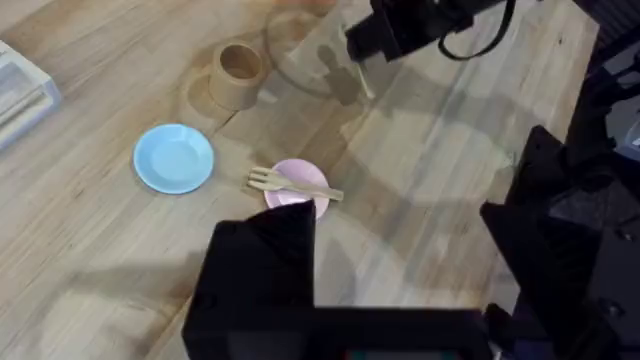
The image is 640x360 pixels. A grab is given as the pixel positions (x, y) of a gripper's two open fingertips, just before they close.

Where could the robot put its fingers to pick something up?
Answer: [[201, 67], [269, 89]]

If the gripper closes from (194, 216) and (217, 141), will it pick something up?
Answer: No

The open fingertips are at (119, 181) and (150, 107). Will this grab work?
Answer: No

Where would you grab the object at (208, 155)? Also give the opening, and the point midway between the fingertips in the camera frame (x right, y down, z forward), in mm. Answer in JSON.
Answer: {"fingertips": [[129, 161], [218, 161]], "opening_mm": 90, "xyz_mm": [-153, -24, 394]}

